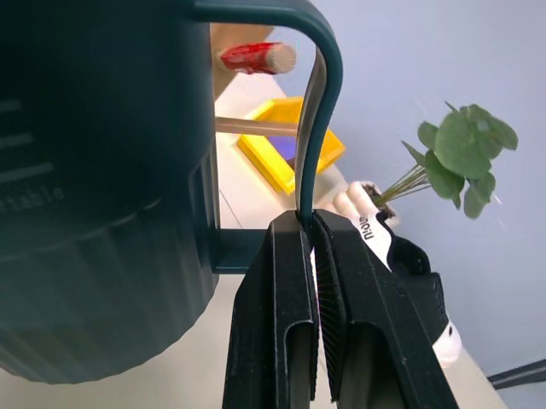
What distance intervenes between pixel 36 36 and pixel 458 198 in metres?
0.491

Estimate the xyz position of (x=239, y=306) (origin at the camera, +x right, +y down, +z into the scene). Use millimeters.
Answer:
(-6, 19, 63)

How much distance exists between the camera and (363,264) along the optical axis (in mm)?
69

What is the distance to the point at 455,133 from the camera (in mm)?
417

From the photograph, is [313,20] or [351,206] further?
[351,206]

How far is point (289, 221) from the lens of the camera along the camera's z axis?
0.286 ft

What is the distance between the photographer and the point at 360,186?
1.689ft

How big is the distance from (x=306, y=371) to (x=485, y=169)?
460 millimetres

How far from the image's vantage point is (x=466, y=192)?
46.2 cm

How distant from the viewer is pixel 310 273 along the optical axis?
68 millimetres

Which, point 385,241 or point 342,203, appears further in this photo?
point 342,203

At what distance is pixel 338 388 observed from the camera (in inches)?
2.61

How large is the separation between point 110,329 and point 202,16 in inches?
3.26

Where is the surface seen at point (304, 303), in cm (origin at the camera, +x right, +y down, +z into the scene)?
(0.6, 1.8, 6.1)

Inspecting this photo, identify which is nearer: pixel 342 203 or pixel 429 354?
pixel 429 354

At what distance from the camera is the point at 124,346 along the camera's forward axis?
0.102 meters

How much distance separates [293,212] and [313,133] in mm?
25

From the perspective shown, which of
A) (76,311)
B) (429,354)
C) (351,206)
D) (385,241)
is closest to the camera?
(429,354)

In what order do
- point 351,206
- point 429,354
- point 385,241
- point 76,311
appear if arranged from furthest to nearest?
1. point 351,206
2. point 385,241
3. point 76,311
4. point 429,354

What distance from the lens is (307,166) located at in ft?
0.269

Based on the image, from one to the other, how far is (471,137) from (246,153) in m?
0.304

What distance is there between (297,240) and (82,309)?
0.186ft

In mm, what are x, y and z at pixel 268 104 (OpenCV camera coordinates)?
(-1, -141, 477)
